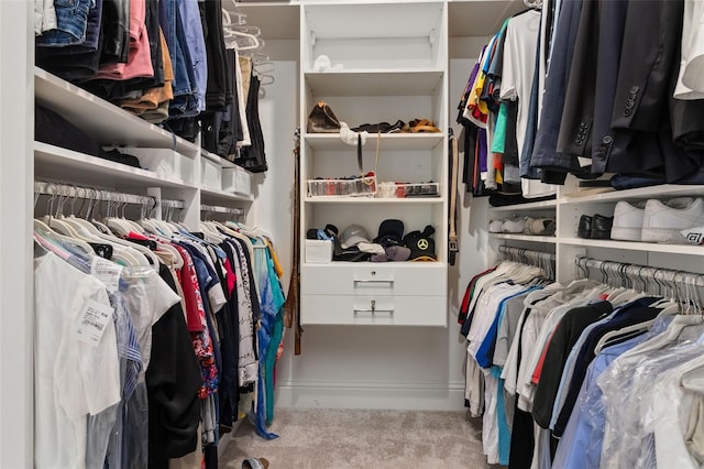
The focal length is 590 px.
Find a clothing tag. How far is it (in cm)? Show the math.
Pixel: (92, 322)
Opposite edges: (85, 341), (101, 303)
Span in pixels = sqrt((101 - 85)**2 + (341 - 303)**2) = 41 px
True span ~ 11.5 cm
Distance from the camera = focal length * true span / span in pixels = 590 * 11.5 / 41 = 165.5 cm
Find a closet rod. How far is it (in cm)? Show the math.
Pixel: (99, 194)
Opposite edges: (34, 186), (185, 205)
Span in pixels = sqrt((185 - 34)**2 + (205 - 186)**2) = 152 px
True span ~ 49.0 cm
Distance from the camera = focal length * true span / span in pixels = 590 * 49.0 / 152 = 190.2 cm
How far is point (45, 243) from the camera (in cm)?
168.5
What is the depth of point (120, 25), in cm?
176.0
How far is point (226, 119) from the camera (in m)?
2.682
